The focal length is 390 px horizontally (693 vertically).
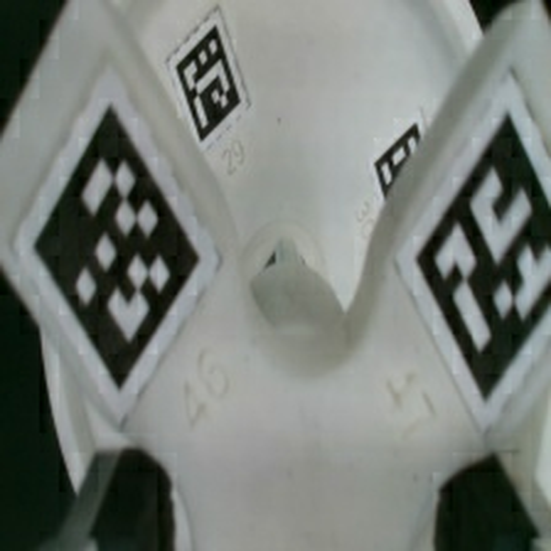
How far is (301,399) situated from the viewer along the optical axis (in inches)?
2.56

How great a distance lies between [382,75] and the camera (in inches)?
6.66

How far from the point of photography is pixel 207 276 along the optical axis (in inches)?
2.45

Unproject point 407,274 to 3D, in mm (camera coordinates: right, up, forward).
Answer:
(21, 0, 63)

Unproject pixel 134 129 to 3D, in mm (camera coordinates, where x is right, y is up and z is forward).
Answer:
(-24, 13, 64)

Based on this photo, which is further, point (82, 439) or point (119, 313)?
point (82, 439)

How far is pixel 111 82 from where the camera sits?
0.206ft

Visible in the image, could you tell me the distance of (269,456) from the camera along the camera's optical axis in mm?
66

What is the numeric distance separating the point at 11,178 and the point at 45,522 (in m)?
0.17

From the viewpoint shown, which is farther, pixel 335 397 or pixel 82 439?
pixel 82 439

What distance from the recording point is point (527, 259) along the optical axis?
0.06 metres

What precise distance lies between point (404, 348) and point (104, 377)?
1.94 inches

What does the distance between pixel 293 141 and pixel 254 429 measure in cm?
11.6

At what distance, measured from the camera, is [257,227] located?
175 mm

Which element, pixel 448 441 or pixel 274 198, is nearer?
pixel 448 441

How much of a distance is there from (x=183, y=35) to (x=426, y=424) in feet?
0.45

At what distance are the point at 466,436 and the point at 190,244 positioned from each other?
0.05 m

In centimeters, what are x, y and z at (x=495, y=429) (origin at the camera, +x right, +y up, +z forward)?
(3.7, -1.5, 6.7)

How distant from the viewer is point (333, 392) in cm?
6.5

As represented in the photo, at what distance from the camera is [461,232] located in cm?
6.2
